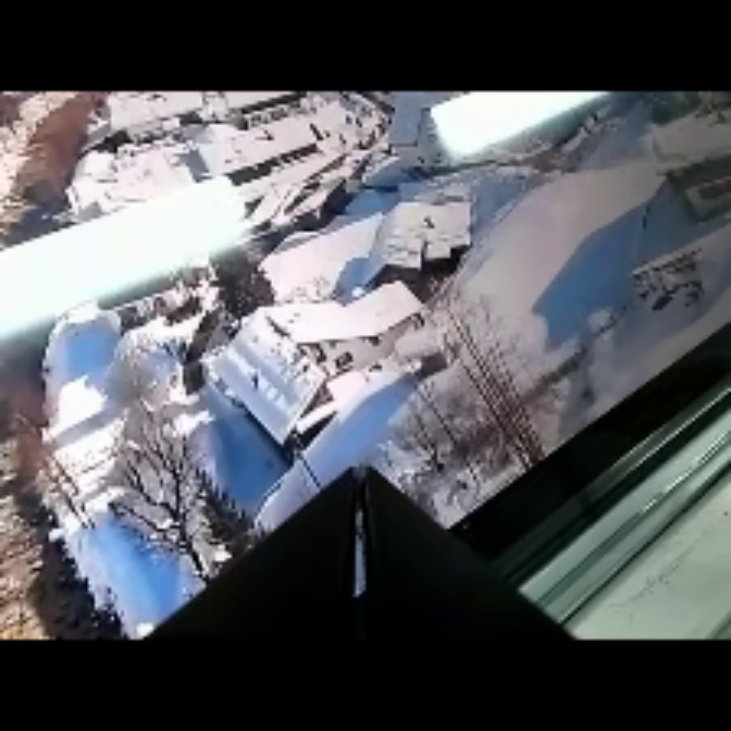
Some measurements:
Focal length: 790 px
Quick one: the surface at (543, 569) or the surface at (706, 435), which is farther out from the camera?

surface at (706, 435)

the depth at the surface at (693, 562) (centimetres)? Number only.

62.0

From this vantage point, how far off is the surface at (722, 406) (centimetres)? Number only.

70.3

